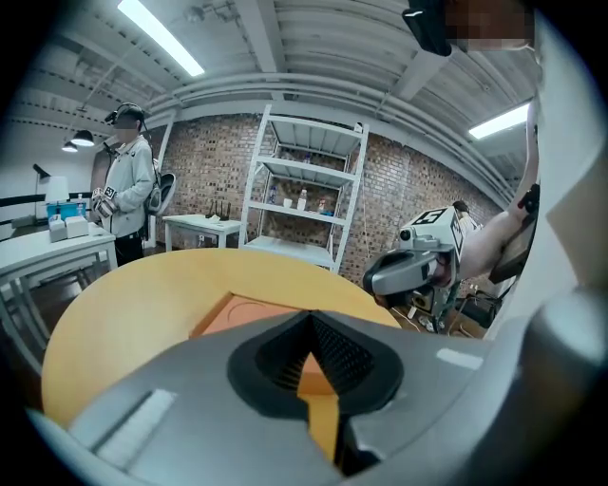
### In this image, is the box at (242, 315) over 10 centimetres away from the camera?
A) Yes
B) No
A)

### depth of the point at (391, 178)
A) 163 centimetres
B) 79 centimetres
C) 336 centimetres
A)

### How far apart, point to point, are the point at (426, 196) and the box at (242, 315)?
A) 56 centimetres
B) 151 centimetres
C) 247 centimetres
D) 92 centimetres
C)

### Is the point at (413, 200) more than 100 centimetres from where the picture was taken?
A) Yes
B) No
A)

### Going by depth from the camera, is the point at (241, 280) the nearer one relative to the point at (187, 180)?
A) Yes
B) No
A)

